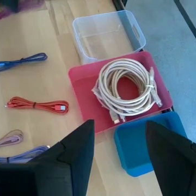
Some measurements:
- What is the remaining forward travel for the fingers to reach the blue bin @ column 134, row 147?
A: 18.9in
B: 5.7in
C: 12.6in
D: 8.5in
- C
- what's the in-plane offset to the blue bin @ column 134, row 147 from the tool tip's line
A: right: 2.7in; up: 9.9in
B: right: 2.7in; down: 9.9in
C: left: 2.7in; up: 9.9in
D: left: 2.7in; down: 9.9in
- B
